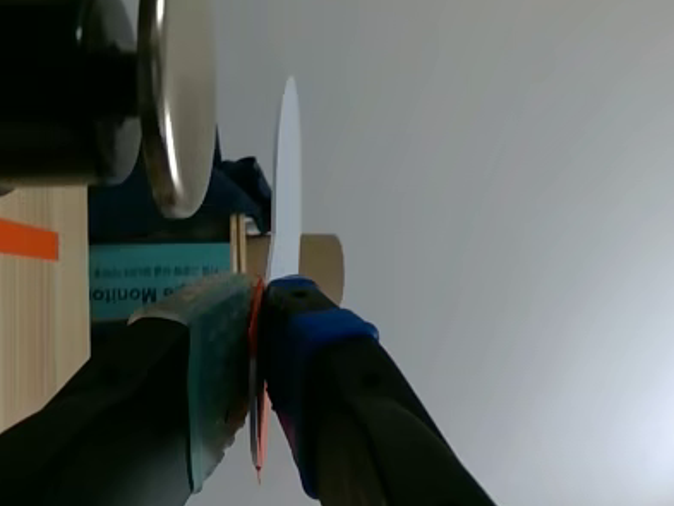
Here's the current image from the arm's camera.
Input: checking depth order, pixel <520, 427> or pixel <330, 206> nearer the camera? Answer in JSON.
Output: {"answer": "pixel <330, 206>"}
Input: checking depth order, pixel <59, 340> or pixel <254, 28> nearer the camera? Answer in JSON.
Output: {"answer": "pixel <59, 340>"}
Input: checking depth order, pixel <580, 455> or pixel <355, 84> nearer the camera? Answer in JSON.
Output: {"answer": "pixel <355, 84>"}
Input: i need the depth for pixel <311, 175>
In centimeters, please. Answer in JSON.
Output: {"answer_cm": 105.5}
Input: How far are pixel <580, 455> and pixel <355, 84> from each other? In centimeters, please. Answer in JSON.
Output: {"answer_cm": 114.8}
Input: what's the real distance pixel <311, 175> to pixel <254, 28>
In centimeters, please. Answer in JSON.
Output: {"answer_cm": 24.7}
